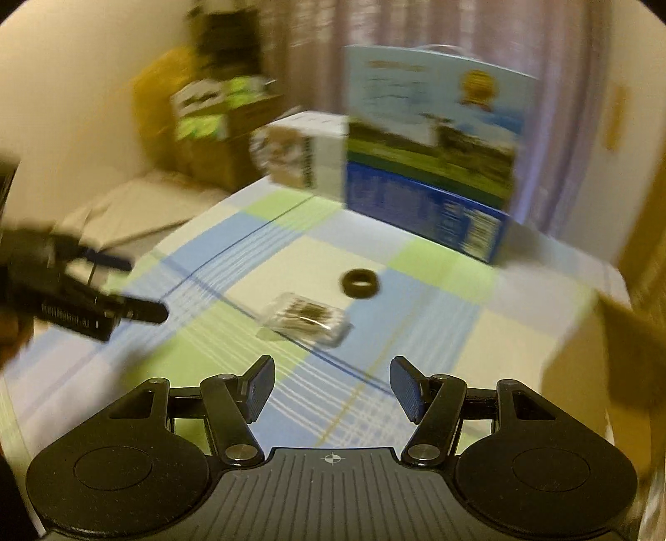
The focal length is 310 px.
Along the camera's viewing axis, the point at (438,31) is 96.0 cm out.
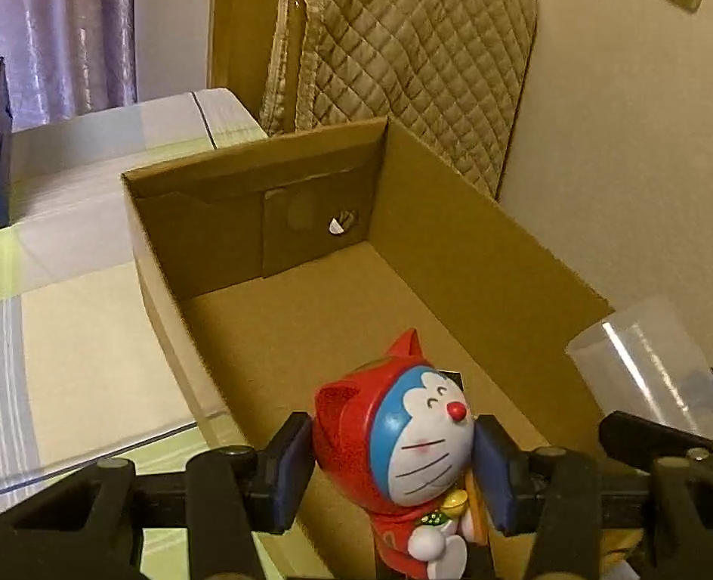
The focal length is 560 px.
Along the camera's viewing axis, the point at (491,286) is 38.7 cm out.
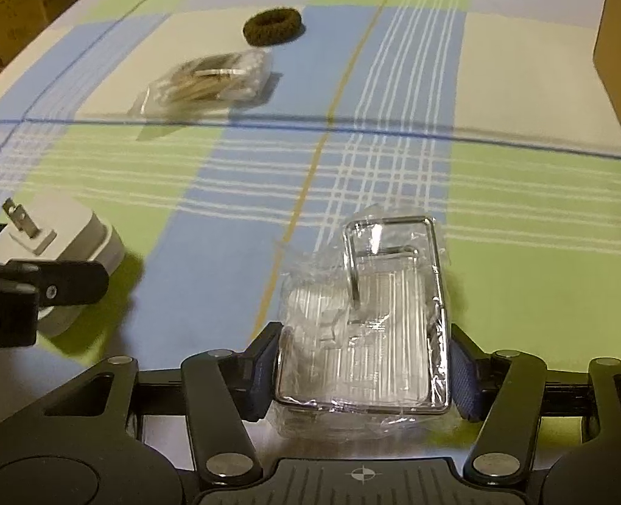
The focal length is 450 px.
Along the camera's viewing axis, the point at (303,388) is 12.4 cm out.
